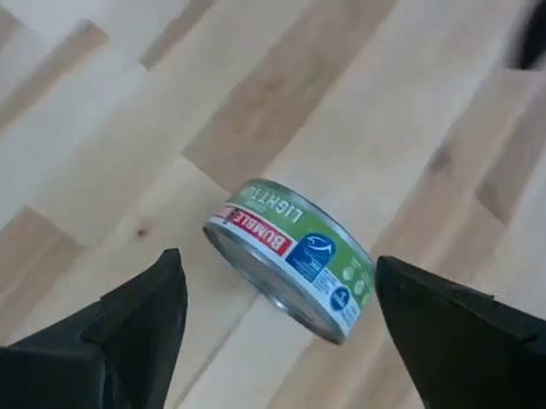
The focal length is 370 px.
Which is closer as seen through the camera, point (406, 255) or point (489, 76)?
point (406, 255)

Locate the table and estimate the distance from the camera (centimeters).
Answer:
[215,273], 21.5 centimeters

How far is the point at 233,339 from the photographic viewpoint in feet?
0.70

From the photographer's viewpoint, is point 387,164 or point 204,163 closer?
point 204,163

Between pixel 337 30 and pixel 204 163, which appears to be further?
pixel 337 30

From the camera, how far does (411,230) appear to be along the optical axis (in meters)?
0.26

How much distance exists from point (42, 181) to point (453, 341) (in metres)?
0.20

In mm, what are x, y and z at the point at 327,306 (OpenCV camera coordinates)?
(21, 40, 144)

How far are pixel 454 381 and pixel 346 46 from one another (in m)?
0.23

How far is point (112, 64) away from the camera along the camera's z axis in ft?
0.68

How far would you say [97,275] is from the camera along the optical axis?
19.5 centimetres

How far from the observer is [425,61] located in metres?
0.28

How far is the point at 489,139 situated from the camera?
0.940 feet

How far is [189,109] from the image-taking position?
21.8 centimetres

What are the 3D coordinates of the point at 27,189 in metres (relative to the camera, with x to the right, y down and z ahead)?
(-0.130, -0.008, 0.188)

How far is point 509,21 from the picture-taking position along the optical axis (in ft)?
1.00

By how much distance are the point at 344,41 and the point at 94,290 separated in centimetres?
22.4

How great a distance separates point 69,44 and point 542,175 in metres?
0.35
